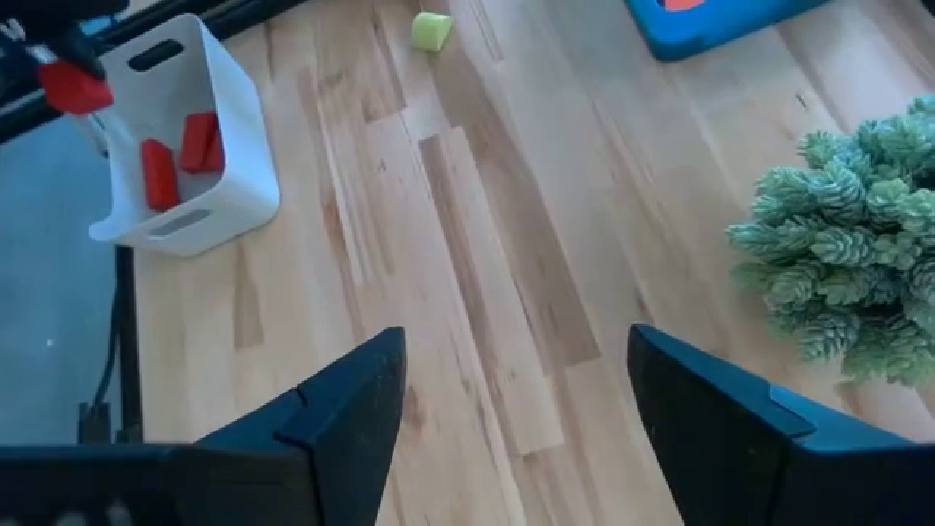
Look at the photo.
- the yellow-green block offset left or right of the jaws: left by 5.4 centimeters
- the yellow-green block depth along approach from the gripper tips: 39.9 centimeters
